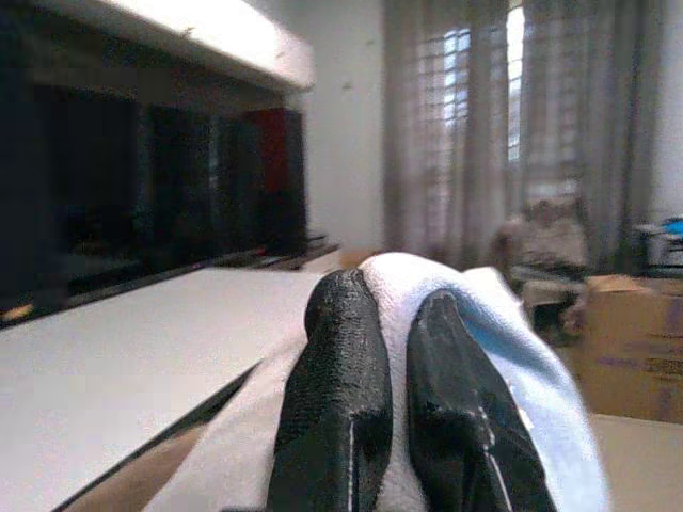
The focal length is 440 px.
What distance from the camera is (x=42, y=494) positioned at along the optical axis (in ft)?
1.654

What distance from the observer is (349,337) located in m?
0.067

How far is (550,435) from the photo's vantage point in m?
0.097

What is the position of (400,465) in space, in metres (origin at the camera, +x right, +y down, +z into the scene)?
(0.008, 0.031, 0.064)

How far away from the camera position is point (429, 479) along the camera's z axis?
61 millimetres

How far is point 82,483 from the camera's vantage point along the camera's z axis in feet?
1.684

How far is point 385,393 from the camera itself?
0.062 m

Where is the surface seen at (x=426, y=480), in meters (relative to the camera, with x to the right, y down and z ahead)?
(0.012, 0.032, 0.061)

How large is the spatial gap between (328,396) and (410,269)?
0.041m

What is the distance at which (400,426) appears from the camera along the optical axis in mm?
68

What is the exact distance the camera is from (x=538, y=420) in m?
0.098

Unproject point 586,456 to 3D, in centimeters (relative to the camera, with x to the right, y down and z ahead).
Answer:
(5.5, 4.5, 9.8)

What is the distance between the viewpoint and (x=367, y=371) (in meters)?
0.063
